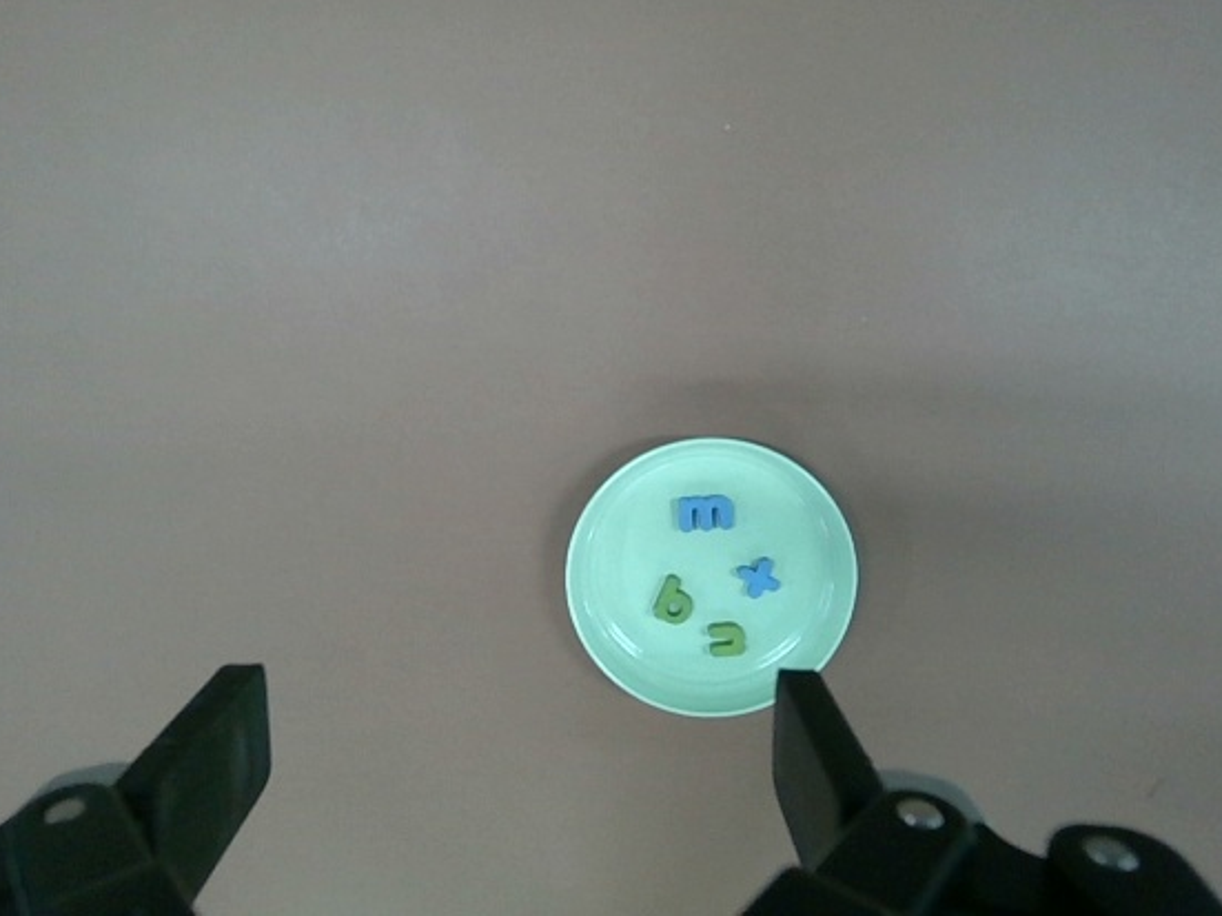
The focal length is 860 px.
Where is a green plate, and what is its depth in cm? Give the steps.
Position in the image: (713, 566)
Opposite edges: (566, 577), (857, 577)
Size in pixels = 857 - 566 = 291 px
Physical size ~ 19.9 cm
Distance = focal length * physical size / size in pixels = 860 * 19.9 / 291 = 58.8 cm
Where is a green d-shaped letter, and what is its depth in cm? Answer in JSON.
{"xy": [673, 604], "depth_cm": 61.2}
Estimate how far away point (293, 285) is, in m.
0.605
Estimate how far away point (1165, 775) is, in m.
0.620
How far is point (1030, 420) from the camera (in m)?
0.594
